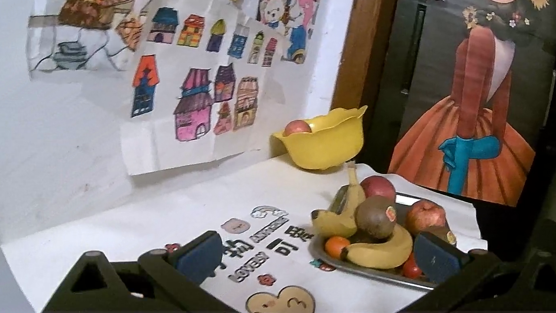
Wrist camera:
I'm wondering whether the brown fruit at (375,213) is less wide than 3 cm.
no

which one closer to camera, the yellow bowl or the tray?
tray

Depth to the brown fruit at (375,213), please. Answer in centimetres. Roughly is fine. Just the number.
39

